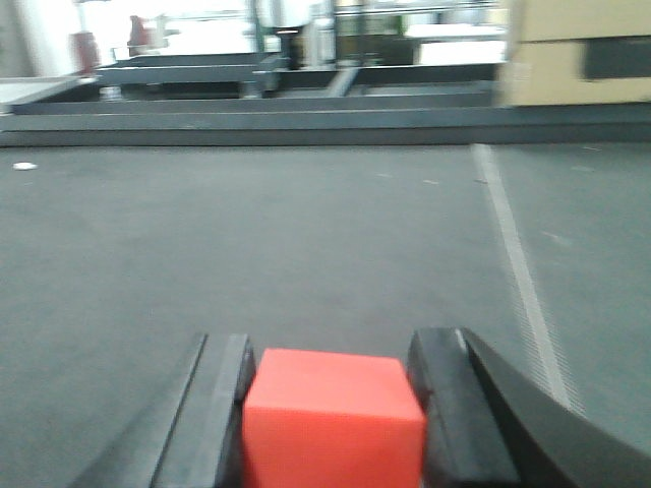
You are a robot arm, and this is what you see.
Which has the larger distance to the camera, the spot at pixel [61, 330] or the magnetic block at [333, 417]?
The spot at pixel [61, 330].

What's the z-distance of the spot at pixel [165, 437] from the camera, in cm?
About 8.1 cm.

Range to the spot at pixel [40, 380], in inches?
About 20.8 in.

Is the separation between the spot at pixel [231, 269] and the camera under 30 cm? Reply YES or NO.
NO.

